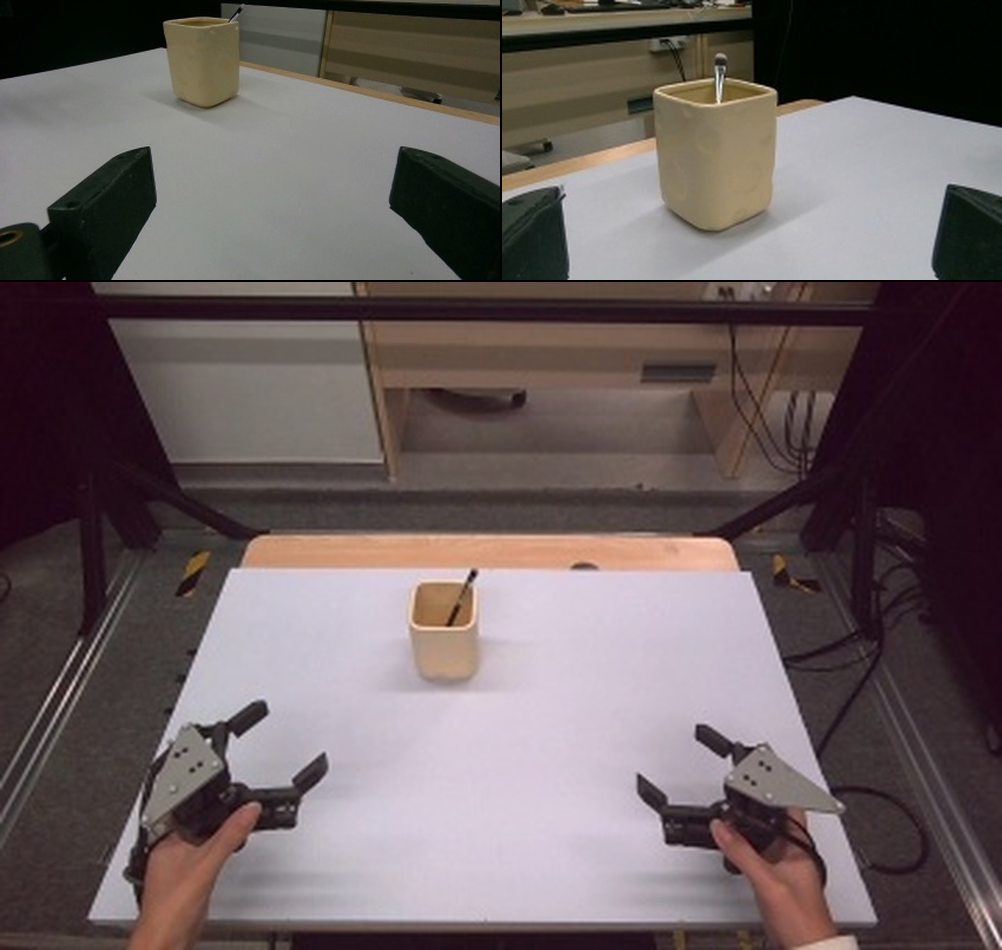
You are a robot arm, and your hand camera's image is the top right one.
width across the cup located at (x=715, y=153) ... 0.095 metres.
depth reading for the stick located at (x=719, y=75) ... 0.346 metres.
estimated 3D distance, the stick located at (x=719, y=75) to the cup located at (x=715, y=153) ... 0.098 metres.
